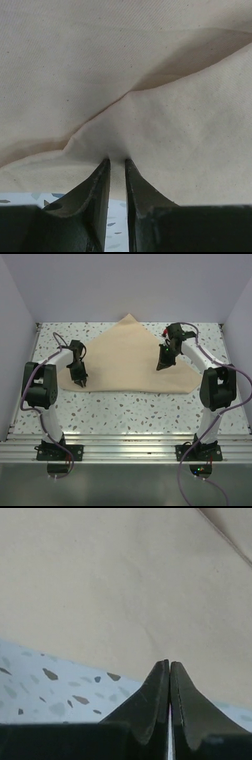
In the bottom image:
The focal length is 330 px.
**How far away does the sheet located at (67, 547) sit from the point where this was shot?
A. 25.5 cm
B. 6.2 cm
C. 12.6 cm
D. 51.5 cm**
A.

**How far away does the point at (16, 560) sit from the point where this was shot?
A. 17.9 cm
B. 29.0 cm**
B.

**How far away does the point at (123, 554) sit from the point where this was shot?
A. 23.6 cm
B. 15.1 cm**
A.

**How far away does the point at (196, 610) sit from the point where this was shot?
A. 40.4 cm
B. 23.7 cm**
B.

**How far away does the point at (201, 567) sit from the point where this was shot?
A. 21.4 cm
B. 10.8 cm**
A.

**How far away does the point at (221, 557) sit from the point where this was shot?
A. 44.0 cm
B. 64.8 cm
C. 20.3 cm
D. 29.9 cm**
C.

